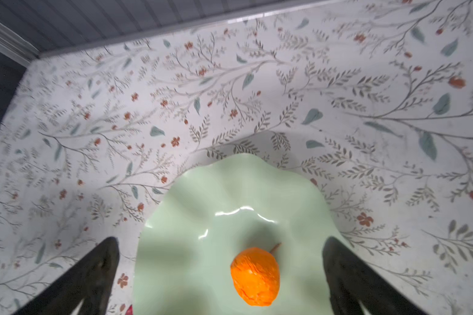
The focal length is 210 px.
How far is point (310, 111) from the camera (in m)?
0.298
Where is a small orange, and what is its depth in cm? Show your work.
Pixel: (253, 266)
Opposite edges: (232, 276), (279, 276)
Apparent span = 279 - 232 = 47 px
Actual span ≈ 4.7 cm
Depth = focal length * actual span / apparent span = 210 * 4.7 / 47 = 21.0 cm
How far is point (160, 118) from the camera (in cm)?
37.4
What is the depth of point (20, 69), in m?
0.603
